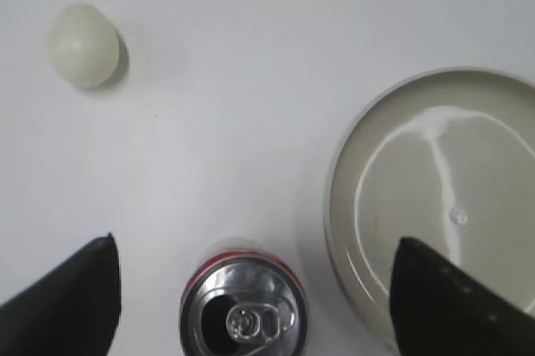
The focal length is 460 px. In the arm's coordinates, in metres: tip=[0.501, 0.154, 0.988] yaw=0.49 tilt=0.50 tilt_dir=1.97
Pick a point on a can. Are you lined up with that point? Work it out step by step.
Can: pixel (243, 307)
Going straight down, the gripper lands at: (242, 245)
Error right in the picture ≈ 0.000 m
Error up in the picture ≈ -0.025 m
Picture right, in the arm's axes = (cos(yaw), sin(yaw)) = (cos(0.49), sin(0.49)) = (0.882, 0.471)
Picture up, in the arm's axes = (-sin(yaw), cos(yaw)) = (-0.471, 0.882)
Move = error right × picture right + error up × picture up = 0.000 × (0.882, 0.471) + (-0.025) × (-0.471, 0.882) = (0.012, -0.022) m
Target = tip + move = (0.501, 0.154) + (0.012, -0.022) = (0.513, 0.132) m
Distance to move = √(0.012² + (-0.022)²) = 0.025 m
Lined up (within 0.02 m)? 0.025 ≥ 0.02, so no
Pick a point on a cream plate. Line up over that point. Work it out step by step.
Cream plate: pixel (440, 165)
Going straight down, the gripper lands at: (242, 245)
Error right in the picture ≈ 0.150 m
Error up in the picture ≈ 0.047 m
Picture right, in the arm's axes = (cos(yaw), sin(yaw)) = (cos(0.49), sin(0.49)) = (0.882, 0.471)
Picture up, in the arm's axes = (-sin(yaw), cos(yaw)) = (-0.471, 0.882)
Move = error right × picture right + error up × picture up = 0.150 × (0.882, 0.471) + 0.047 × (-0.471, 0.882) = (0.110, 0.112) m
Target = tip + move = (0.501, 0.154) + (0.110, 0.112) = (0.611, 0.266) m
Distance to move = √(0.110² + 0.112²) = 0.157 m
Lined up before the move (within 0.02 m)? 0.157 ≥ 0.02, so no
